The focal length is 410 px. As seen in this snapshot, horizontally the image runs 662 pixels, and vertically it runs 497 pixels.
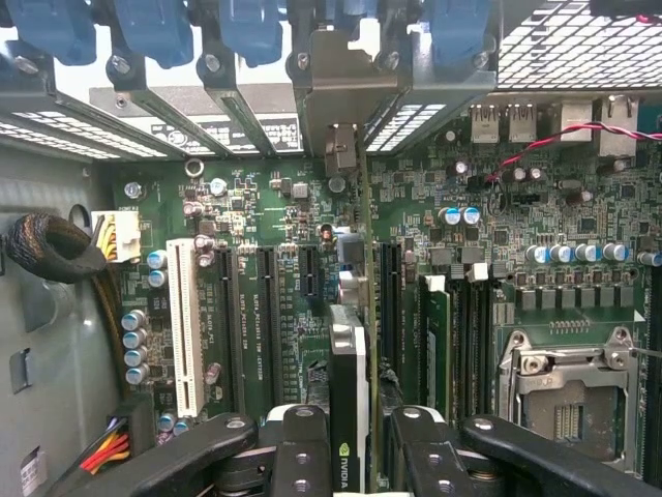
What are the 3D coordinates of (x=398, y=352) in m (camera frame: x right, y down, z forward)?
(0.035, 0.051, 0.208)

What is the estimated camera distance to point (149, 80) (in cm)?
9.2

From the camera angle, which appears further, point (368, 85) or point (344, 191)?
point (344, 191)

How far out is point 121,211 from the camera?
18.4 centimetres

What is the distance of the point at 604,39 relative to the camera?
0.117 metres

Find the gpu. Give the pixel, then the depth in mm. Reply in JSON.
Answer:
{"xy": [349, 393], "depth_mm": 120}

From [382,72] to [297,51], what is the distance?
2.0 centimetres

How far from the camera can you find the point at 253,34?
0.267 ft

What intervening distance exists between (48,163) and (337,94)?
0.133m

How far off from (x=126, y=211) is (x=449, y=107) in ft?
0.495

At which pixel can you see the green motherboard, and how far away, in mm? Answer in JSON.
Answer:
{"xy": [260, 207], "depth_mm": 203}

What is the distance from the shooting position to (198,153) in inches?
7.48

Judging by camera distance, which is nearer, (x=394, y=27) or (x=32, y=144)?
(x=394, y=27)

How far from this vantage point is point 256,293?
206 millimetres

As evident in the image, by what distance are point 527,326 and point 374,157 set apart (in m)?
0.118

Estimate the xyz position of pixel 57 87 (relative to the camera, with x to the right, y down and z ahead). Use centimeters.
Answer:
(-6.3, -3.8, 9.3)

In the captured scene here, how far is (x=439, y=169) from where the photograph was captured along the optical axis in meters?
0.204

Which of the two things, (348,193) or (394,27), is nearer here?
(394,27)

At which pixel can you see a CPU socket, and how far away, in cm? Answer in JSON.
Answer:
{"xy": [564, 383], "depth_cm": 21.1}

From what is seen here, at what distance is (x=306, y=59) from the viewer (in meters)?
0.091
